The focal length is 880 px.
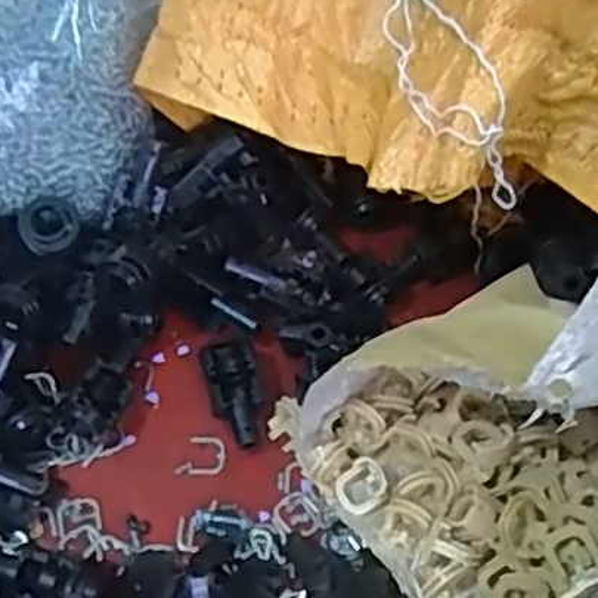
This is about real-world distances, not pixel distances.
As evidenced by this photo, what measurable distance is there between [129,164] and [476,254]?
183 mm

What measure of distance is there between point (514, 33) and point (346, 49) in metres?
0.093

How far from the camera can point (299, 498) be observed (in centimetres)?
39.7

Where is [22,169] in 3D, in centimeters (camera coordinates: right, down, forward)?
(-12.8, -5.8, 42.4)

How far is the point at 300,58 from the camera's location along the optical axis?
16.83 inches

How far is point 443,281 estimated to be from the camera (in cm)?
47.0

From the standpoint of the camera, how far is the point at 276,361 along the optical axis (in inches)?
17.49

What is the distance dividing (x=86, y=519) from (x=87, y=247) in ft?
0.424

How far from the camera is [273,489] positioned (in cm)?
40.0

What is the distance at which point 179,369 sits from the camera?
1.441 ft

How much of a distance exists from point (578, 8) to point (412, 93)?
0.075m

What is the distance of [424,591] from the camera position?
35.7 cm

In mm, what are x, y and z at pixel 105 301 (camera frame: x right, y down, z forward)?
(-91, 3, 420)

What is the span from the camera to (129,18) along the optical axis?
438mm

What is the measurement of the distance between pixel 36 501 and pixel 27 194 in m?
0.146

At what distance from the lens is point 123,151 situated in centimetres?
44.8

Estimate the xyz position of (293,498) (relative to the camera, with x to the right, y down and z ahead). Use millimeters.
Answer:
(-3, 93, 397)
